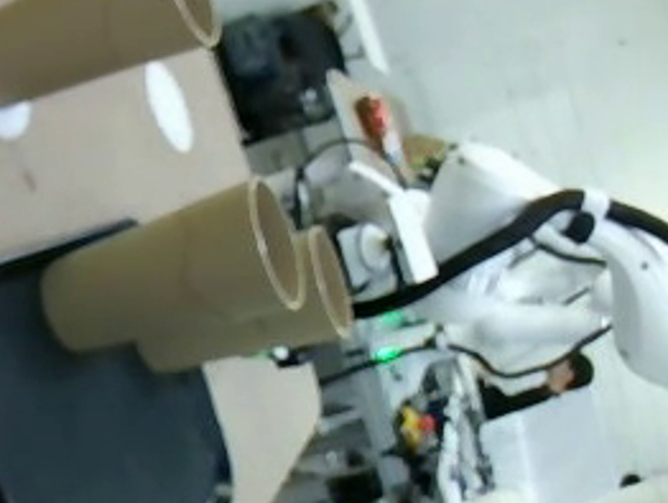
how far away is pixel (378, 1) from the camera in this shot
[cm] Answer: 492
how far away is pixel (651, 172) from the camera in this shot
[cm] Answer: 485
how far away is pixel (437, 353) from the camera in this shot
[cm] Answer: 266
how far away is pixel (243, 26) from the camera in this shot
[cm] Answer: 343
